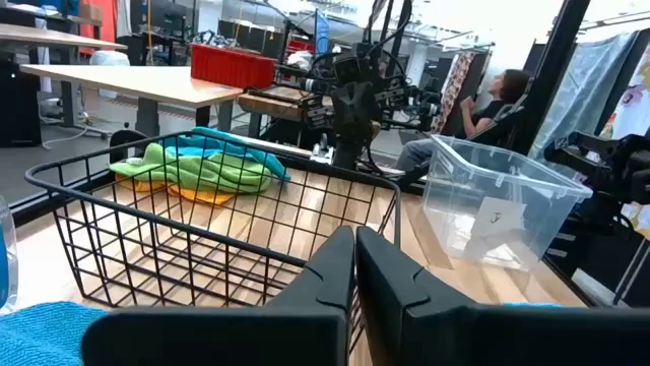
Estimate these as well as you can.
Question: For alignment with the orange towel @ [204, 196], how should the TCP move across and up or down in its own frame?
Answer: 19.6cm left; 12.9cm down

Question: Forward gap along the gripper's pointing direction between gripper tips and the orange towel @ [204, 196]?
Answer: 36.2cm

